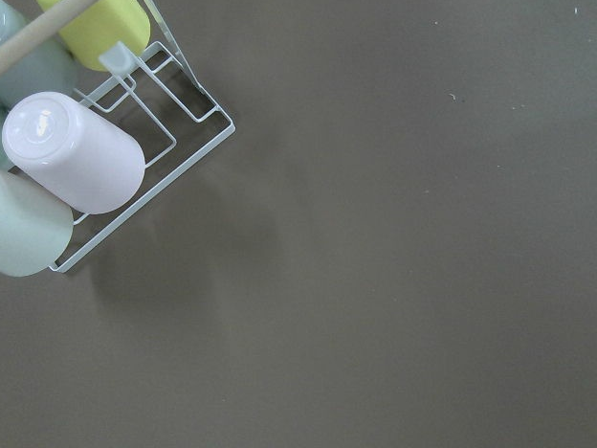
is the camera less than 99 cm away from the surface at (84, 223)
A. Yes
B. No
A.

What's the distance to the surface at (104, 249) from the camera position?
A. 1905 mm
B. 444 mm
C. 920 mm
B.

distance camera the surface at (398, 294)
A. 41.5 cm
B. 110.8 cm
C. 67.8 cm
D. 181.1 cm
A.

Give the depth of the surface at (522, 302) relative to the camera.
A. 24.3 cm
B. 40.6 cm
B.

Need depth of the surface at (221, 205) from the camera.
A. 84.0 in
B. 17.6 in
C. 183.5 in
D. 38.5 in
B.

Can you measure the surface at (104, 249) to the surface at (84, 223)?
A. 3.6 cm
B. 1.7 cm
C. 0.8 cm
A.

